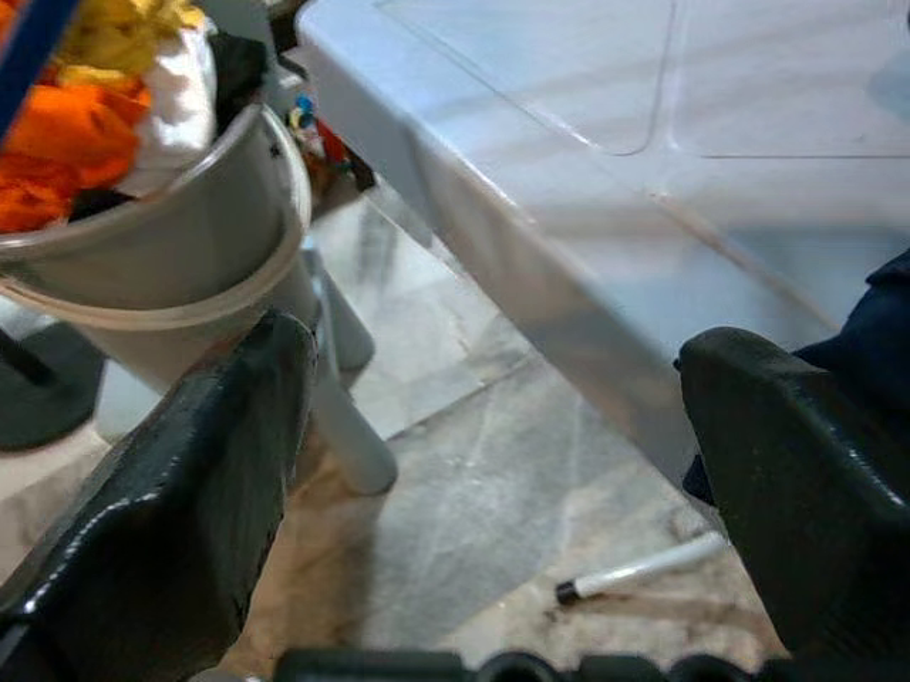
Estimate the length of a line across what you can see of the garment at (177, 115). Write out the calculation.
Real size ≈ 5.2 cm
Opposite edges: (151, 109), (216, 125)
Size in the image = √((216 − 151)² + (125 − 109)²) = 67 px
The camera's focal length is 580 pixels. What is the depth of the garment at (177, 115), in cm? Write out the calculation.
Depth = focal length × real size / size in the image = 580 × 5.2 / 67 = 45.0 cm
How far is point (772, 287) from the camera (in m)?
0.132
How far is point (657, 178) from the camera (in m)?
0.160
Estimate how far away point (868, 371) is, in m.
0.086
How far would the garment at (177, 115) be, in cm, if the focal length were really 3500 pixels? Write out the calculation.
Depth = focal length × real size / size in the image = 3500 × 5.2 / 67 = 271.6 cm
